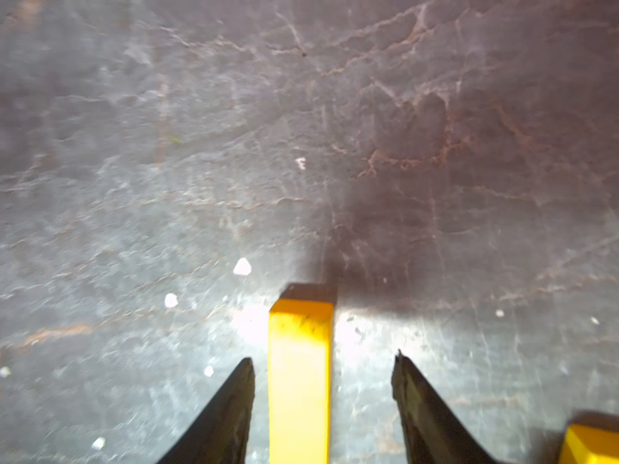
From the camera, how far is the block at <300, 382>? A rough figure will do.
124 millimeters

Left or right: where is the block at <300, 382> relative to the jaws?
left

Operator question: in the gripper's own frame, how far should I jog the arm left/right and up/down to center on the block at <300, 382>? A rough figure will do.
left: 11 millimeters, down: 29 millimeters

